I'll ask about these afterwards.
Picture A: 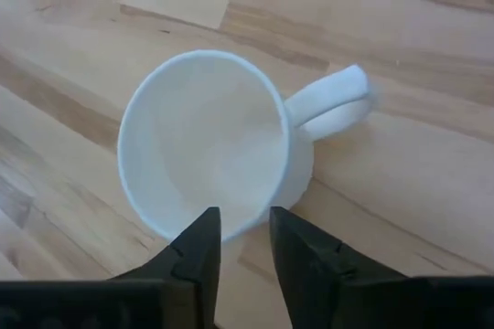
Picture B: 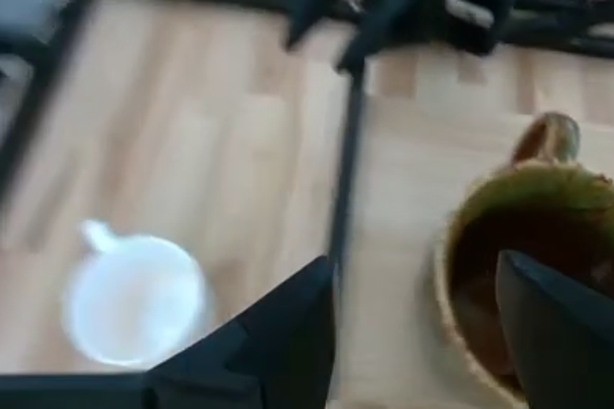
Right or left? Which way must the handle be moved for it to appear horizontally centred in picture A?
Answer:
left
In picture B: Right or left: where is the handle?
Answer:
left
